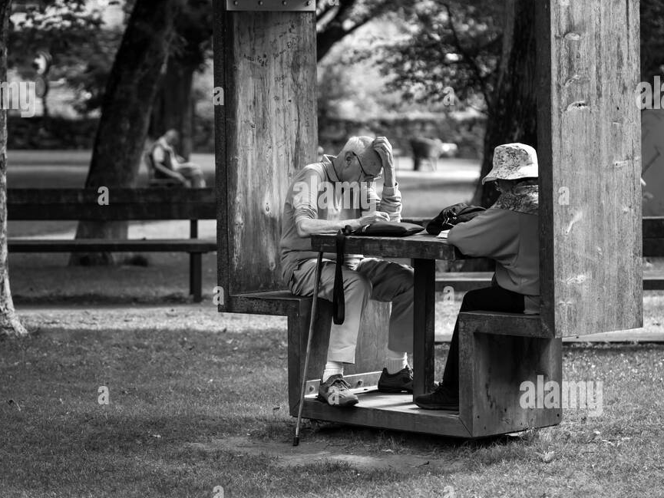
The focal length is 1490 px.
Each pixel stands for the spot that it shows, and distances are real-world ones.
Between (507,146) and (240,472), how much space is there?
2087mm

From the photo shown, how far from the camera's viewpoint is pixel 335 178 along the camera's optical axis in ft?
27.2

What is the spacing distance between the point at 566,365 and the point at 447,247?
315 centimetres

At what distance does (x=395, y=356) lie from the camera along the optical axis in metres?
8.53

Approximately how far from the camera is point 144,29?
16.8 metres

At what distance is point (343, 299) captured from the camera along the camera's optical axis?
312 inches

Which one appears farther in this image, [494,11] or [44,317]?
[494,11]

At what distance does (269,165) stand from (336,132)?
4336 cm

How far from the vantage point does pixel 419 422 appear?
25.4 feet

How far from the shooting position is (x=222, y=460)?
752 centimetres

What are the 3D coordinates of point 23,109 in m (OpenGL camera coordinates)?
(-9.42, 4.26, -45.41)

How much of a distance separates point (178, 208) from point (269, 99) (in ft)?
22.2

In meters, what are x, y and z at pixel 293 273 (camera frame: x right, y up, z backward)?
(-0.21, -0.14, -8.32)

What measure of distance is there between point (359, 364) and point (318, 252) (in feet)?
3.73

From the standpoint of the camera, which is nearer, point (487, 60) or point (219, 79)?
point (219, 79)

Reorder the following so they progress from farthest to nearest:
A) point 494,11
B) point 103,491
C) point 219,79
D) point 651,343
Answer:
point 494,11 > point 651,343 > point 219,79 > point 103,491

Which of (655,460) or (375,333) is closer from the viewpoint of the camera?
(655,460)

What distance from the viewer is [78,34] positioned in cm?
2344

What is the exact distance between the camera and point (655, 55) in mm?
19138

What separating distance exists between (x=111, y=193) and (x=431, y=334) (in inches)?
313

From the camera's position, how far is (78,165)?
39.5 m

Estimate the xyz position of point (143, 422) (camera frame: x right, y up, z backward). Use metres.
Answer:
(-1.07, -0.98, -8.46)

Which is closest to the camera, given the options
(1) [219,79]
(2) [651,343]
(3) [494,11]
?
(1) [219,79]
